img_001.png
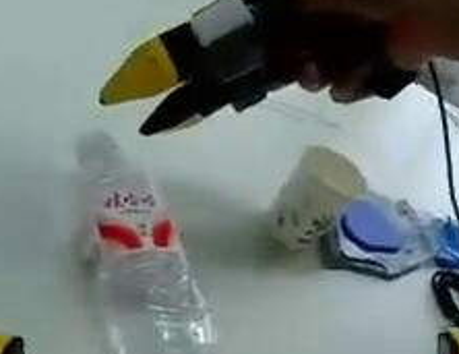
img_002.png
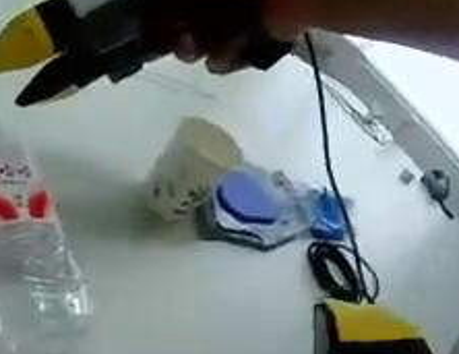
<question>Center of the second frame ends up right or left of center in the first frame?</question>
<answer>right</answer>
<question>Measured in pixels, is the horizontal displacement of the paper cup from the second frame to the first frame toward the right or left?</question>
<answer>right</answer>
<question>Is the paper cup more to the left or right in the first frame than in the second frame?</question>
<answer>right</answer>
